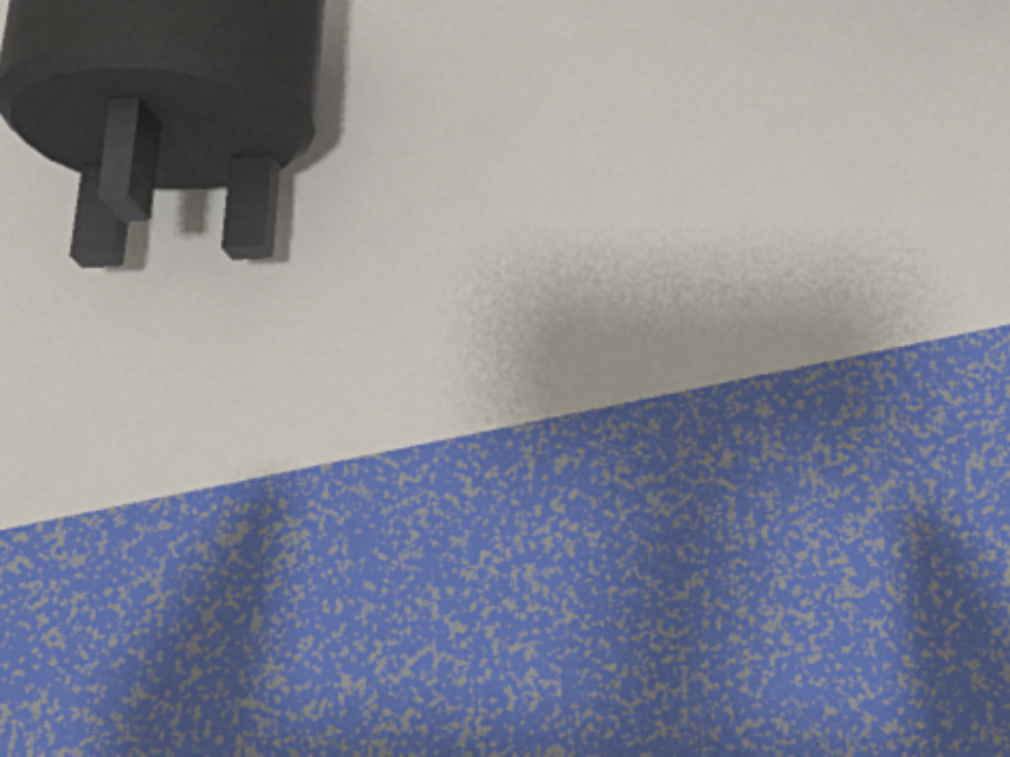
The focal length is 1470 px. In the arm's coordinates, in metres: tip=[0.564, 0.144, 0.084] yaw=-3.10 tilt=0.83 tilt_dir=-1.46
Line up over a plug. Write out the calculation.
Plug: pixel (162, 58)
Spot straight below the gripper: (615, 752)
Offset right in the image: about -0.058 m
Offset up in the image: about 0.082 m
Image right, in the arm's axes = (cos(yaw), sin(yaw)) = (cos(-3.10), sin(-3.10)) = (-0.999, -0.042)
Image up, in the arm's axes = (-sin(yaw), cos(yaw)) = (0.042, -0.999)
Move = offset right * image right + offset up * image up = -0.058 * (-0.999, -0.042) + 0.082 * (0.042, -0.999) = (0.061, -0.079) m
Target = tip + move = (0.564, 0.144) + (0.061, -0.079) = (0.625, 0.065) m
Length of the move = sqrt(0.061^2 + (-0.079)^2) = 0.100 m
Already lined up (within 0.02 m)? 0.100 >= 0.02, so no
